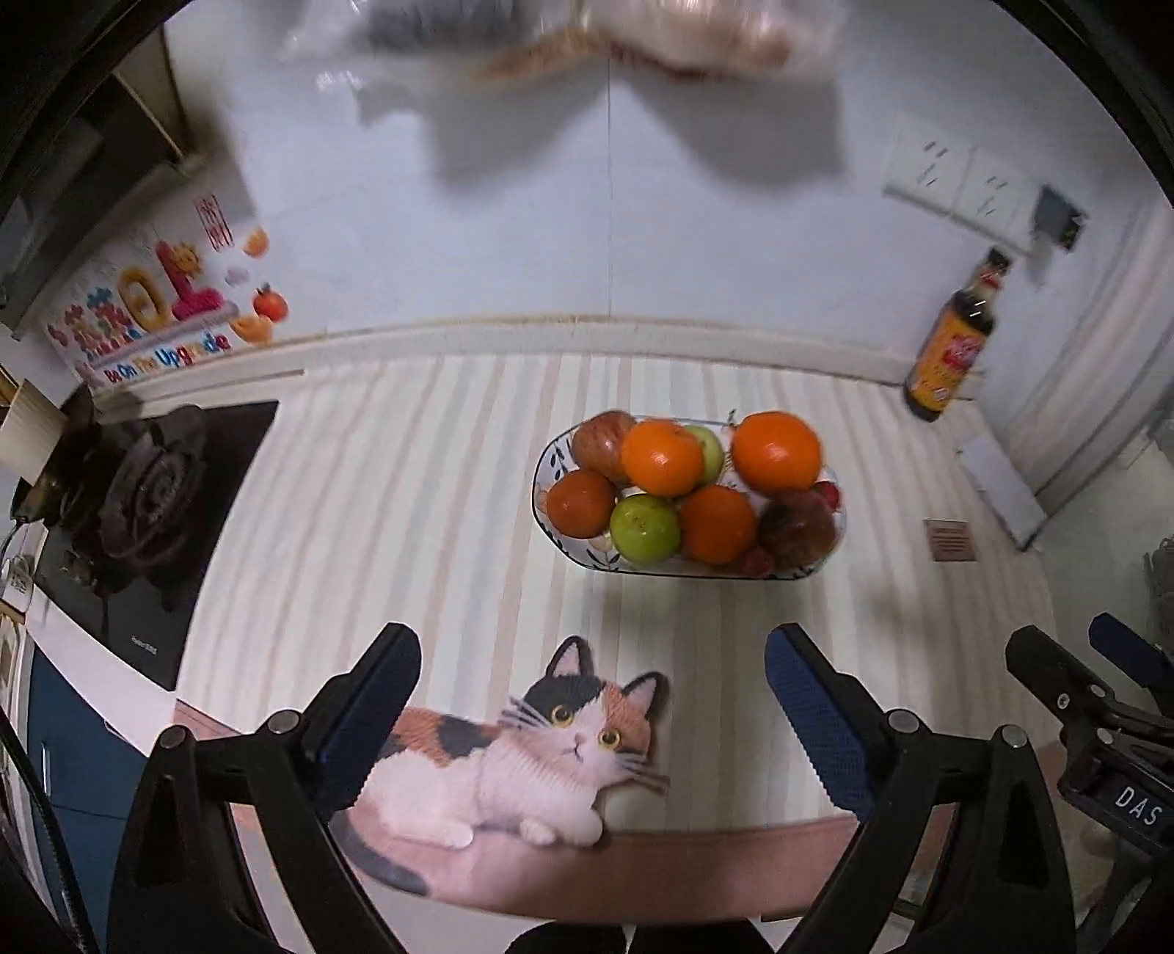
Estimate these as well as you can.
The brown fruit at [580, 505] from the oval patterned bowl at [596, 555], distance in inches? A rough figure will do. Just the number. 2
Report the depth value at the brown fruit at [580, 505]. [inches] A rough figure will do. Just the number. 13
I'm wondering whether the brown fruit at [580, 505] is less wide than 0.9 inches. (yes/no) no
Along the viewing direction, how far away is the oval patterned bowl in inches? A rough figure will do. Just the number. 14
